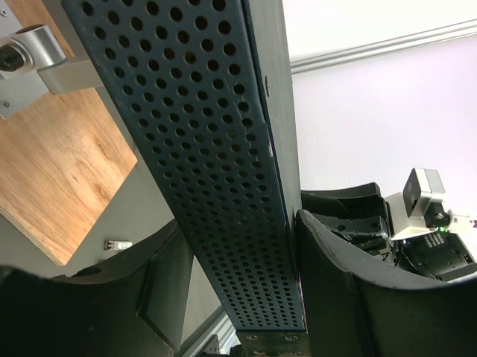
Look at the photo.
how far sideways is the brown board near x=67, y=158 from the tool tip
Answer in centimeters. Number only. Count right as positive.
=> -23.3
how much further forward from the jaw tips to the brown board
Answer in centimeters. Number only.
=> 18.2
